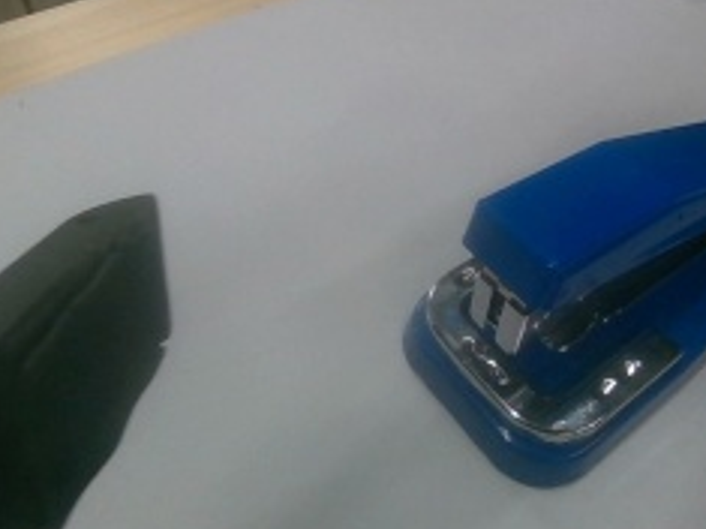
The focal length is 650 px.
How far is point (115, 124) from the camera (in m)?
0.242
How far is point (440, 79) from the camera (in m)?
0.266
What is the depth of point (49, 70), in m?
0.301
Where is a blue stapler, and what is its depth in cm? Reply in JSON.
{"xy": [563, 329], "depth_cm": 14.9}
